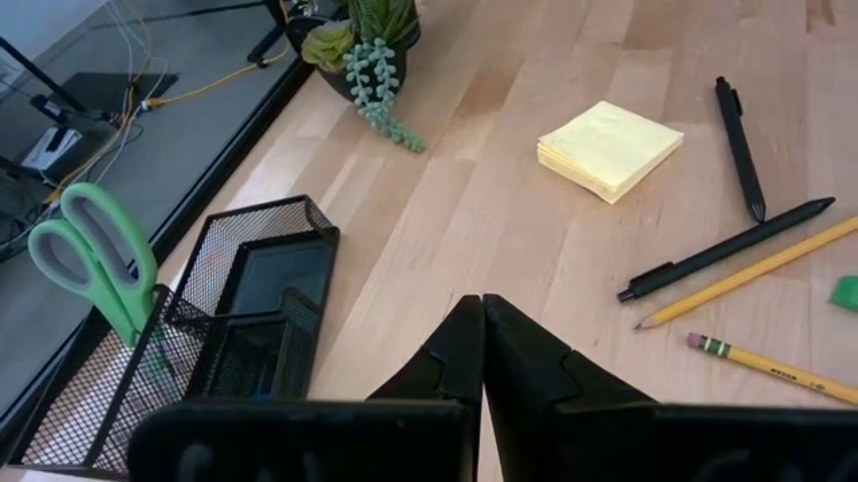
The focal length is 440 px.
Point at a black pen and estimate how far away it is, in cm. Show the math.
Location: (672, 272)
Edges: (617, 296), (832, 197)
Span in pixels = sqrt((832 - 617)^2 + (296 - 197)^2) = 237 px
True span: about 14.5 cm
Depth = focal length * true span / span in pixels = 440 * 14.5 / 237 = 26.9 cm
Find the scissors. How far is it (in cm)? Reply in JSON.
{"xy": [117, 289], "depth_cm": 26.0}
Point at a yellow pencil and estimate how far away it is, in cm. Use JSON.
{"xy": [711, 289], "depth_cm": 26.0}
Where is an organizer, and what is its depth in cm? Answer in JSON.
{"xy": [228, 342], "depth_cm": 31.5}
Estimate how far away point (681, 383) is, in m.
0.240
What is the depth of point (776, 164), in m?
0.300
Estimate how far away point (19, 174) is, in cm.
265.5
